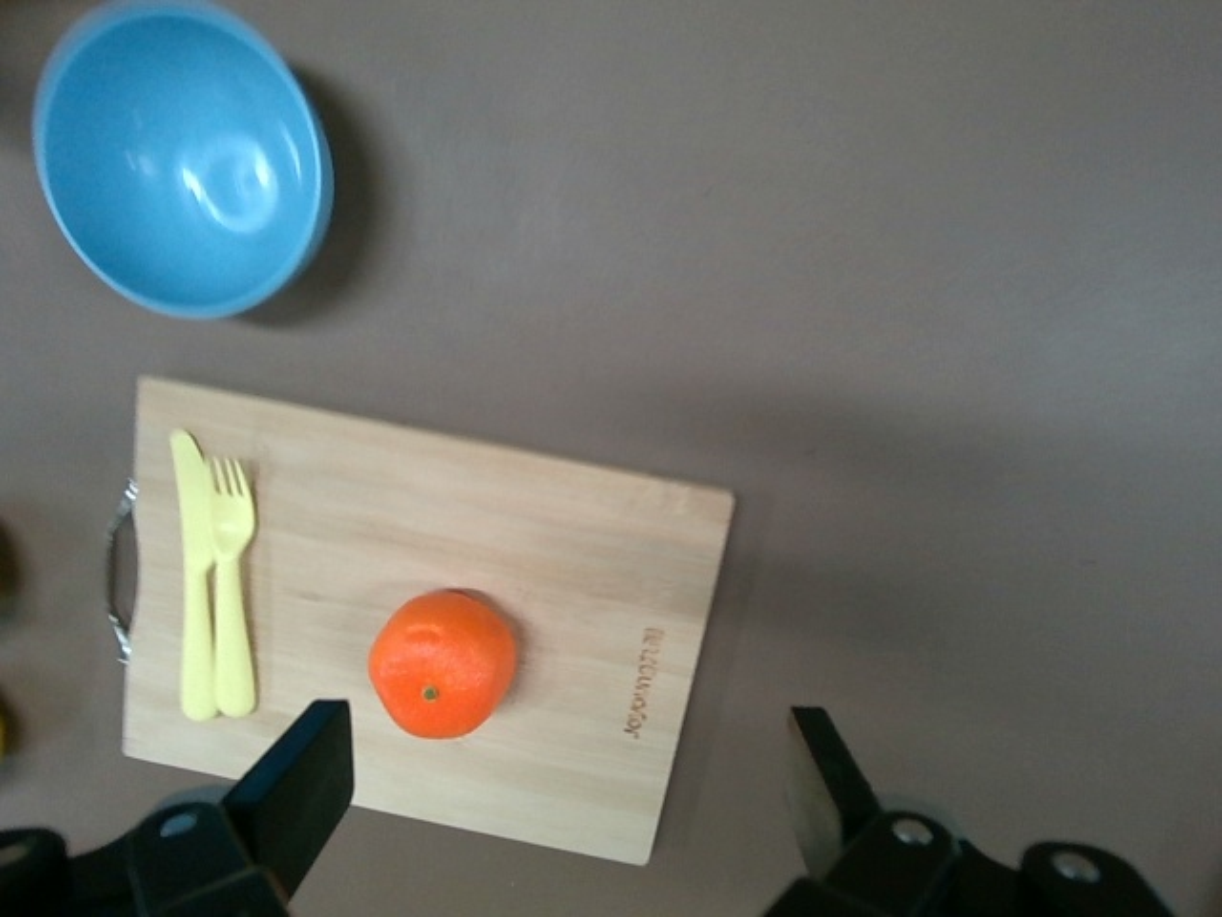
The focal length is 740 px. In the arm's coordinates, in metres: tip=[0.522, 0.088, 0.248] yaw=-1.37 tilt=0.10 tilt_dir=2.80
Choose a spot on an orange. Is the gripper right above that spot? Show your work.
Orange: pixel (443, 661)
Where the gripper would land: (621, 504)
Gap right in the image ≈ -0.087 m
Gap up in the image ≈ -0.068 m
Image right, in the arm's axes = (cos(yaw), sin(yaw)) = (cos(-1.37), sin(-1.37)) = (0.199, -0.980)
Image up, in the arm's axes = (-sin(yaw), cos(yaw)) = (0.980, 0.199)
Move = gap right * image right + gap up * image up = -0.087 * (0.199, -0.980) + (-0.068) * (0.980, 0.199) = (-0.084, 0.072) m
New position = tip + move = (0.522, 0.088) + (-0.084, 0.072) = (0.438, 0.160) m
Distance to move = sqrt((-0.084)^2 + 0.072^2) = 0.111 m
Lined up (within 0.02 m)? 0.111 >= 0.02, so no
